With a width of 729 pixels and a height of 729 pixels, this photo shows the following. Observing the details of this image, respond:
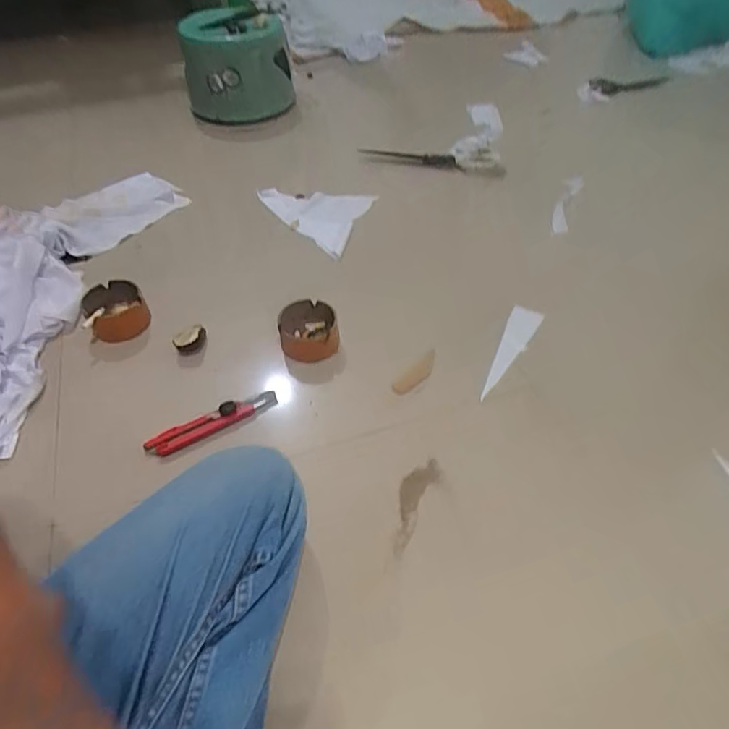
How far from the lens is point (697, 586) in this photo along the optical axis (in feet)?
1.81

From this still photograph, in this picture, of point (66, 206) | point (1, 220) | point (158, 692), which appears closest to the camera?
point (158, 692)

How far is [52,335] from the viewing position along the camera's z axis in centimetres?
77.6

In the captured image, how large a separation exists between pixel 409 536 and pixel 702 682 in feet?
1.03

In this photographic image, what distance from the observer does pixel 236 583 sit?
430 millimetres

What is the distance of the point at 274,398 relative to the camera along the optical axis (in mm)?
688

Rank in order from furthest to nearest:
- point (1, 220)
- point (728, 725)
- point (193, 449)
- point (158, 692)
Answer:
point (1, 220) > point (193, 449) > point (728, 725) > point (158, 692)

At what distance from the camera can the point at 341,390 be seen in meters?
0.70

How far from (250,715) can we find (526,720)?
265 mm

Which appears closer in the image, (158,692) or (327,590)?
(158,692)

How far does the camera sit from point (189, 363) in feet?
2.46

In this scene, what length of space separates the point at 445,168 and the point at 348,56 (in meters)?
0.73

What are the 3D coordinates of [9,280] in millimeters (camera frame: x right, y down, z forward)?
(-539, -128, 799)

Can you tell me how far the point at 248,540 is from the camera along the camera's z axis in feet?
1.47

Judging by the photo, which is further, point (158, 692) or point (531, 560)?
point (531, 560)

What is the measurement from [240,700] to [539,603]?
317mm

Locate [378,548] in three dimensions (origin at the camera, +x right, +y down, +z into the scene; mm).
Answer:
(15, 197, 562)

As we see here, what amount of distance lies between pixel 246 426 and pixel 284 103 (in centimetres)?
91.6

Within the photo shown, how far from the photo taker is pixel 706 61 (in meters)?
1.57

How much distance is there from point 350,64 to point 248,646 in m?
1.63

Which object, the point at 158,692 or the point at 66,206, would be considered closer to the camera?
the point at 158,692

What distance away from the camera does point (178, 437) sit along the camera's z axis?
0.65 meters

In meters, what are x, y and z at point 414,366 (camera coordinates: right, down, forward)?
(0.068, 0.002, 0.720)
